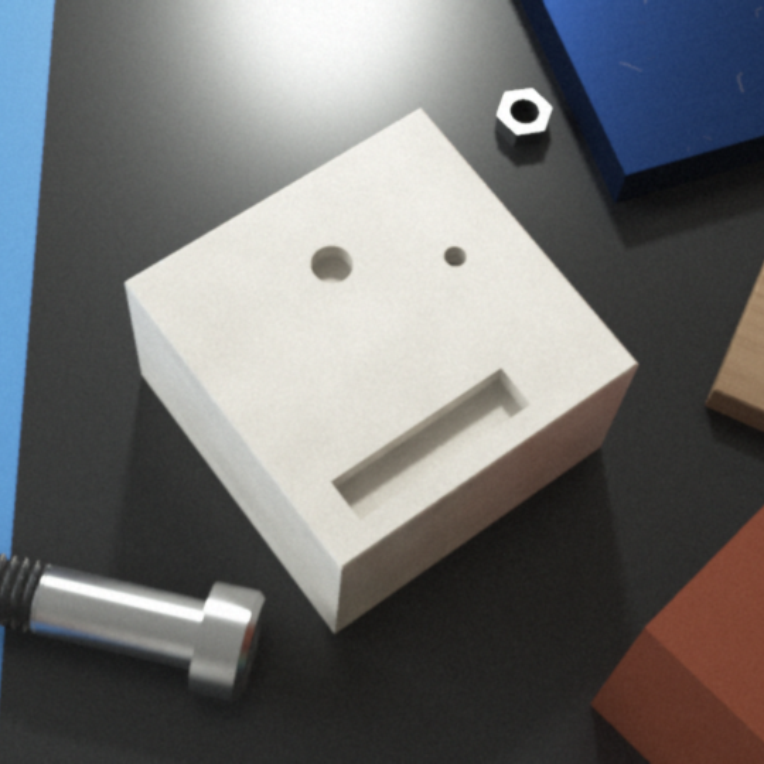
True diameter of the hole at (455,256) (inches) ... 0.2 inches
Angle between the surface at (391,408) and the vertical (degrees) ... 90 degrees
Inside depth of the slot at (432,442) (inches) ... 0.2 inches
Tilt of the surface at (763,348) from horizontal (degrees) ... 0 degrees
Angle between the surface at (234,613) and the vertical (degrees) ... 74 degrees
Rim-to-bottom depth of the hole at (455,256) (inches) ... 0.3 inches
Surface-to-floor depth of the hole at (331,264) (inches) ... 0.2 inches
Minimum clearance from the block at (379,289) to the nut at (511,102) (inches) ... 1.4 inches
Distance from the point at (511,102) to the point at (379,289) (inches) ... 3.8 inches
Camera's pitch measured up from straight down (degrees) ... 24 degrees
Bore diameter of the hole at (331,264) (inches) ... 0.4 inches
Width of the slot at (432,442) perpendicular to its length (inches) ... 0.4 inches
